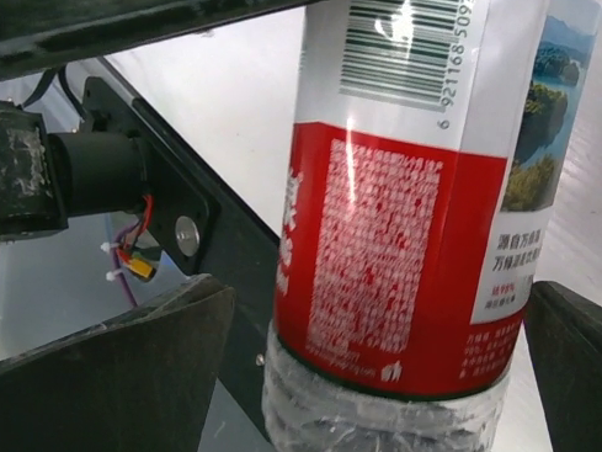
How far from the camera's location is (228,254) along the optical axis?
1.266 feet

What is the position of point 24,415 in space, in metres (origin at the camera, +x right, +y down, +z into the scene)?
(-0.034, 0.023, 0.071)

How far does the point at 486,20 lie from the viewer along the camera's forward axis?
0.089 metres

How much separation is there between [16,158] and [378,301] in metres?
0.311

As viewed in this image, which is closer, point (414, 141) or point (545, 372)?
point (414, 141)

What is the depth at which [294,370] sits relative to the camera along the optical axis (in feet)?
0.404

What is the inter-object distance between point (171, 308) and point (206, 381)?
0.096ft

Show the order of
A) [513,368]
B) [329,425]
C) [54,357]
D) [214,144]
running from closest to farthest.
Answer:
[54,357] < [329,425] < [513,368] < [214,144]

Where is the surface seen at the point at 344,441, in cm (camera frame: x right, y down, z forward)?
(1.0, 4.8, 11.8)

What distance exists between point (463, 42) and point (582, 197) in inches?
5.52

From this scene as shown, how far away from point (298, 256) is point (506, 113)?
0.053m

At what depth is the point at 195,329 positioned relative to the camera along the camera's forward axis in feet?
0.422

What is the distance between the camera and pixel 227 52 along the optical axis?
14.06 inches

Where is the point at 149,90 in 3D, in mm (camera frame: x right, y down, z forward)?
(-116, -106, 438)

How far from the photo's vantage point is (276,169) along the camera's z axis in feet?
1.108

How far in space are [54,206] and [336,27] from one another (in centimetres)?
31.9

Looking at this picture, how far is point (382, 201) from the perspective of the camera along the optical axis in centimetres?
10.2

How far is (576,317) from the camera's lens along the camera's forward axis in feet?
0.339

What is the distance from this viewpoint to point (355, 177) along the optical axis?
103 mm

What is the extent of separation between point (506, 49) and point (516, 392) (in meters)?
0.192

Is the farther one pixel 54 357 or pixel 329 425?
pixel 329 425

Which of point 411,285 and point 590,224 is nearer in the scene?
point 411,285

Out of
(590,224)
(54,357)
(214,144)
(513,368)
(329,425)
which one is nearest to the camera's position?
(54,357)
